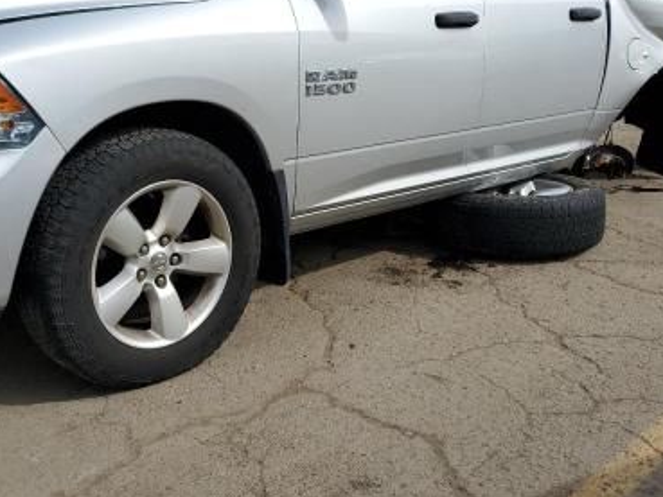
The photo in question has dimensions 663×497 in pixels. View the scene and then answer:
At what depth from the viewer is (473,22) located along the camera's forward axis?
366 cm

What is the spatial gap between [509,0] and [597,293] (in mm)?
1340

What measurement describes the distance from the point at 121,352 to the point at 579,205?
2406mm

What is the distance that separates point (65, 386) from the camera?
2.96 meters

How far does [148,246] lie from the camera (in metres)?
2.79

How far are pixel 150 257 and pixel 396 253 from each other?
73.0 inches

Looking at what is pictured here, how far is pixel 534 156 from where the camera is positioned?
173 inches

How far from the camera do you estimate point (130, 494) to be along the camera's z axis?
7.96 ft

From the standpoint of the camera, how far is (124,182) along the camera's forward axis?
103 inches

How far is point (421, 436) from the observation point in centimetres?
278

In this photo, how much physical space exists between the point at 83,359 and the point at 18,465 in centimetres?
36

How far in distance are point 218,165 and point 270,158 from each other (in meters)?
0.26

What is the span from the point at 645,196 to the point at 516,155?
1899 mm

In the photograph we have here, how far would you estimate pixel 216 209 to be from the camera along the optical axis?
2.92m

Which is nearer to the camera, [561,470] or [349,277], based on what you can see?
[561,470]

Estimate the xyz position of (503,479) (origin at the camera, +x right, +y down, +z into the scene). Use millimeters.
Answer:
(478, 646, 2584)

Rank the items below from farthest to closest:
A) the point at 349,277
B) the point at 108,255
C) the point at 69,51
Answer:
the point at 349,277, the point at 108,255, the point at 69,51

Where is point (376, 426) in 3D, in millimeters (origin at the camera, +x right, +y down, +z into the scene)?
(136, 554, 2836)

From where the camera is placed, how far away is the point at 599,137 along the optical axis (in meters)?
4.89

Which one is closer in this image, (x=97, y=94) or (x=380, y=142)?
(x=97, y=94)

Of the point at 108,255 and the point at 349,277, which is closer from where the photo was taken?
the point at 108,255

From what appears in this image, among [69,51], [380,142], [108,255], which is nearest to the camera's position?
[69,51]

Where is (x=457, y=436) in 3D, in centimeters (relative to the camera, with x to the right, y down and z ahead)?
(38, 57, 279)
